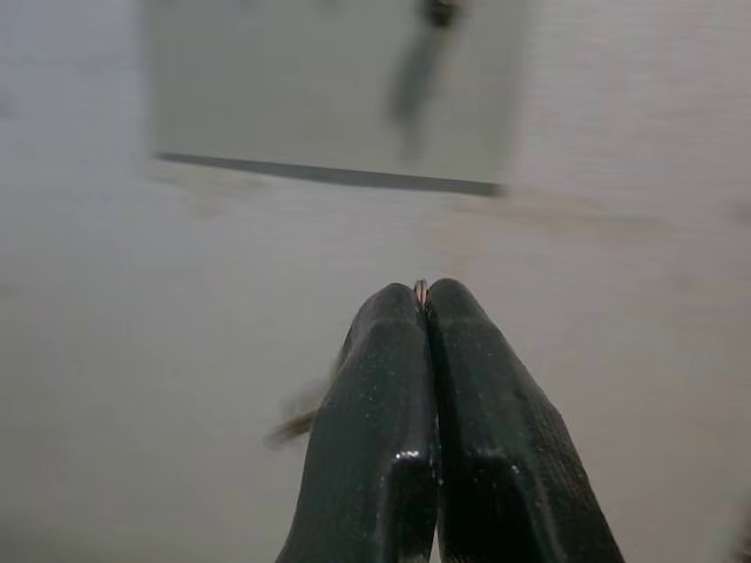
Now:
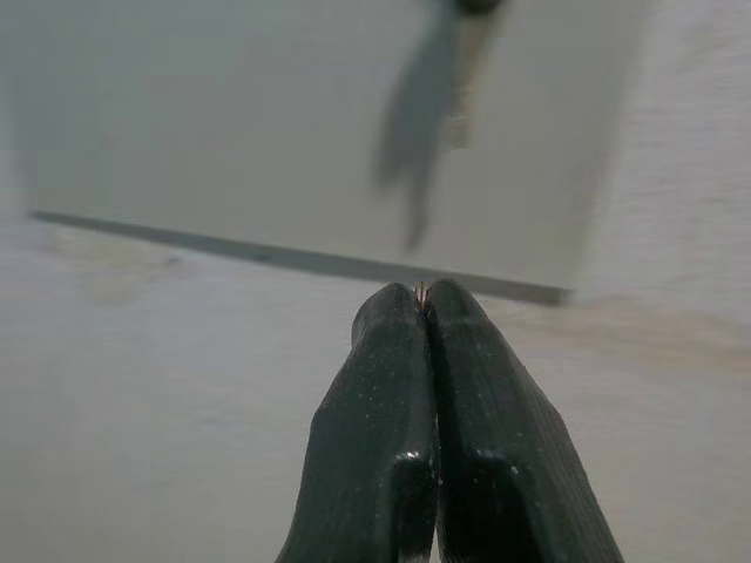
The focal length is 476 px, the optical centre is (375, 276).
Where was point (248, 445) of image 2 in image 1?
hidden
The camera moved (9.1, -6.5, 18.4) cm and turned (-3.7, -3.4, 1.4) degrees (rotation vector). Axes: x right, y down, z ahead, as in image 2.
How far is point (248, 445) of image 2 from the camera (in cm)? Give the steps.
In image 1: hidden, so can't triangulate
Depth ≈ 27.3 cm
